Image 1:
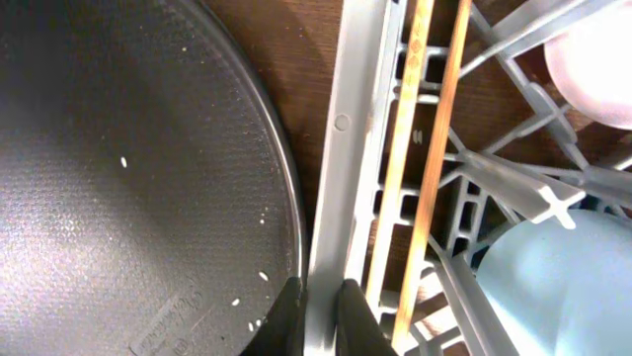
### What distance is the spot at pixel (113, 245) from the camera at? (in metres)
0.221

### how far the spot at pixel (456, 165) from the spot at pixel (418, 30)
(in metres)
0.066

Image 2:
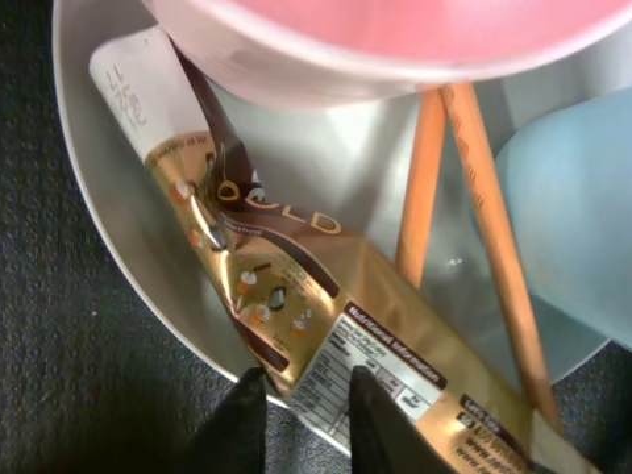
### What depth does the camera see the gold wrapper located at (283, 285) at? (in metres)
0.091

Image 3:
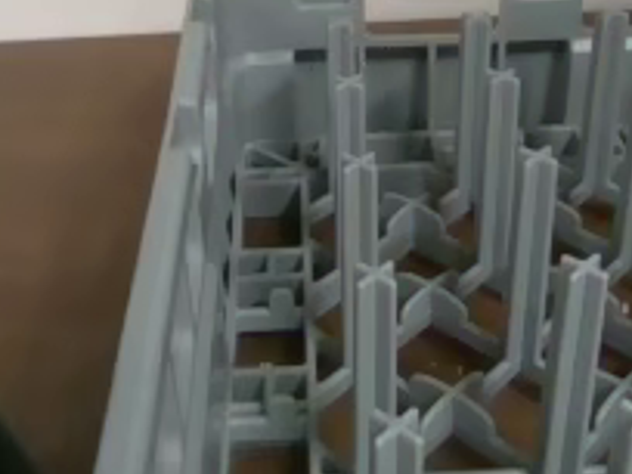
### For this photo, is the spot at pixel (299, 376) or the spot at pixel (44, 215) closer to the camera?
spot at pixel (299, 376)

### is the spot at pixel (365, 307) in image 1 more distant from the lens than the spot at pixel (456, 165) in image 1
No.

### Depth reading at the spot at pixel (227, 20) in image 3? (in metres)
0.423

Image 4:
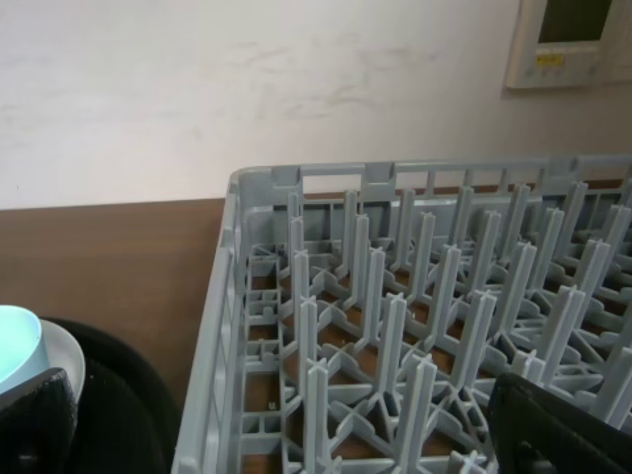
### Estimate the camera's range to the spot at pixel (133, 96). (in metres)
0.541

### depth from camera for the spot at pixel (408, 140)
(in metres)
0.629

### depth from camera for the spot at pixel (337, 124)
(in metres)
0.602

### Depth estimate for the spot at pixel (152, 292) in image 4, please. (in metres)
0.419

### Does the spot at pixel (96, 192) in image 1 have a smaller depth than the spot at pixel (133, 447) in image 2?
No.

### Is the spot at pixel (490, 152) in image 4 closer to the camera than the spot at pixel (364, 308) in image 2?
No.

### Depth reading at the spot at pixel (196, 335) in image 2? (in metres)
0.105

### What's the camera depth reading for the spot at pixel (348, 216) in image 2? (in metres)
0.128

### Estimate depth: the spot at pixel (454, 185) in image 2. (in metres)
0.133

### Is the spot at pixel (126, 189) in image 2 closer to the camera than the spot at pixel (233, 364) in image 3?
Yes.

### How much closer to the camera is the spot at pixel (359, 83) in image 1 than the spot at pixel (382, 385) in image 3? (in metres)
0.190

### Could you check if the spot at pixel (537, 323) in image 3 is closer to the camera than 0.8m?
Yes.

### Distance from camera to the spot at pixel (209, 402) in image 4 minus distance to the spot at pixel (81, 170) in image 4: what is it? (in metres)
-0.385

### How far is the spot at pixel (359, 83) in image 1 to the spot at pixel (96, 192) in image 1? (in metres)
0.209

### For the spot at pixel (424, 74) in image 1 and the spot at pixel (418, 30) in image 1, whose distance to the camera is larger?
spot at pixel (424, 74) in image 1

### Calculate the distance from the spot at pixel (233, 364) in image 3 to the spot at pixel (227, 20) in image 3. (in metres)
0.152

